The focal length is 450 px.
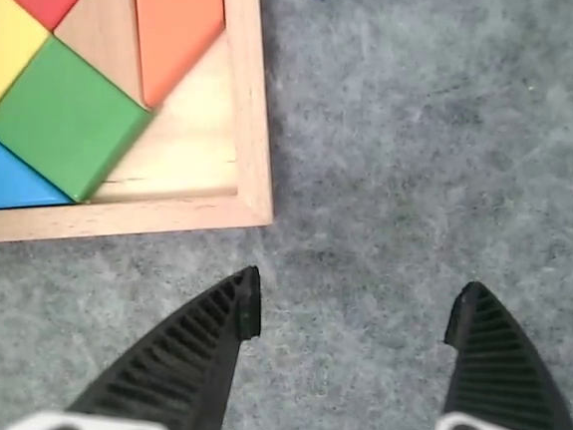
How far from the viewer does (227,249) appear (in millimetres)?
161

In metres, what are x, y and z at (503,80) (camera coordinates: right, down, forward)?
(0.072, -0.045, 0.151)

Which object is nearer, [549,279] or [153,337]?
[153,337]

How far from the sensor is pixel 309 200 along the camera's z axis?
15.8 centimetres

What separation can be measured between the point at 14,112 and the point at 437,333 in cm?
16.6

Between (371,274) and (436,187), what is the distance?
0.038m

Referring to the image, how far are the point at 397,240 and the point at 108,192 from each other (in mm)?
103

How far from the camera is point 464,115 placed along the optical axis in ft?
0.503

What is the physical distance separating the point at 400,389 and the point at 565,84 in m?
0.119

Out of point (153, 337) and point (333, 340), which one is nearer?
point (153, 337)

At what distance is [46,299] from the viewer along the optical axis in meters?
0.164

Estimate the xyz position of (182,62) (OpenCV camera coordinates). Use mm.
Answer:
(-35, -51, 150)

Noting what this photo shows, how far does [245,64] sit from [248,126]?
0.064ft

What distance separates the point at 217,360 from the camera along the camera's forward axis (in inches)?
3.79

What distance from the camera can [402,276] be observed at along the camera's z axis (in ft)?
0.528

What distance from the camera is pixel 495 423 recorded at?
0.079 m

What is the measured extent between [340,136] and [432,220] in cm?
4.4

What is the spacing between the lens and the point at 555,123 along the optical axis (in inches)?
6.04

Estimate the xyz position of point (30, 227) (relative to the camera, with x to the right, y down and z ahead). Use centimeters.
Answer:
(-8.7, 0.4, 15.4)

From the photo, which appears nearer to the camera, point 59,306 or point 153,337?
point 153,337

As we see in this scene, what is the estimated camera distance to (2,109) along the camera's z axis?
5.99 inches
